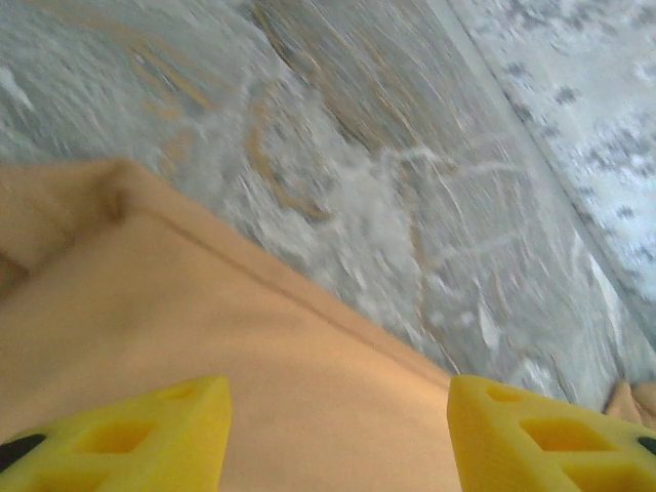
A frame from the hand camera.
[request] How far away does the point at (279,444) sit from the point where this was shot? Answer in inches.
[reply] Measured from the camera, the point at (279,444) is 5.5 in away.
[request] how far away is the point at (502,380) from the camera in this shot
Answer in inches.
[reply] The point at (502,380) has a depth from the camera of 8.8 in.
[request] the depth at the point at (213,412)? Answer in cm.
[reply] The distance from the camera to the point at (213,412) is 8.3 cm.
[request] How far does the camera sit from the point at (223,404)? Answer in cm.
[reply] In this image, the depth of the point at (223,404) is roughly 9.0 cm.
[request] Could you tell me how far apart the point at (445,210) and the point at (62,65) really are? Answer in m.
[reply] The 3D distance between the point at (445,210) and the point at (62,65) comes to 0.155 m.
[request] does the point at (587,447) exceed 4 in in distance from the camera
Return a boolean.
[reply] false
